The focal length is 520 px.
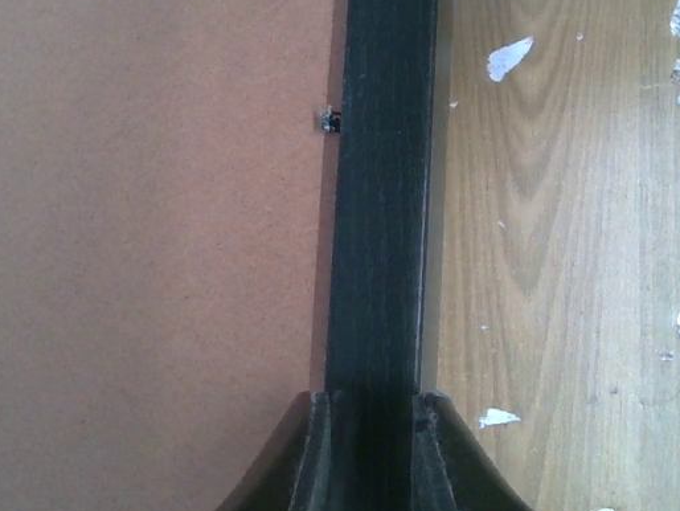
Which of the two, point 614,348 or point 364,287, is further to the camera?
point 614,348

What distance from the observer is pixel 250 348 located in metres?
0.168

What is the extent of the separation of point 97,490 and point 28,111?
0.466 feet

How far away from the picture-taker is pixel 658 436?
0.598ft

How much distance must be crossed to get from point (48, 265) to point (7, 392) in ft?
0.160

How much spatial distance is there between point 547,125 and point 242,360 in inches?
5.51

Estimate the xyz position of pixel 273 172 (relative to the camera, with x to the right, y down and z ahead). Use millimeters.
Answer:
(-21, -26, 162)

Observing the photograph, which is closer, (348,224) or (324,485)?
(324,485)

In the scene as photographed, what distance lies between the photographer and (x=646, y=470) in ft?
0.597

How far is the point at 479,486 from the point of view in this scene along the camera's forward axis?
61 millimetres

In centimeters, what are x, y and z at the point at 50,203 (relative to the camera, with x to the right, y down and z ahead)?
(-10.8, -2.0, 19.8)

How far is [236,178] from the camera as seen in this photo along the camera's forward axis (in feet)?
0.543

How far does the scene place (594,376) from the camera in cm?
18.5

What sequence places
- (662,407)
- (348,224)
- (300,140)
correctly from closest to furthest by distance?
(348,224) → (300,140) → (662,407)

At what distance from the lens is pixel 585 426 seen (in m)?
0.185

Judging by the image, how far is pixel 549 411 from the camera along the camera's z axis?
0.186m

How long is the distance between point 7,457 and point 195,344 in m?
0.088

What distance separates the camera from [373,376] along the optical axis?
9.0 cm

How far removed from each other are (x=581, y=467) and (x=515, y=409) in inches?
1.23

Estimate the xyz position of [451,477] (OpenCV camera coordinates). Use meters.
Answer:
(0.014, 0.027, 0.063)

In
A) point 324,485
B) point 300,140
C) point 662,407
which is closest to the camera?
point 324,485

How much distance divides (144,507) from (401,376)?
0.145m

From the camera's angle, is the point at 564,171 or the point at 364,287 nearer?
the point at 364,287
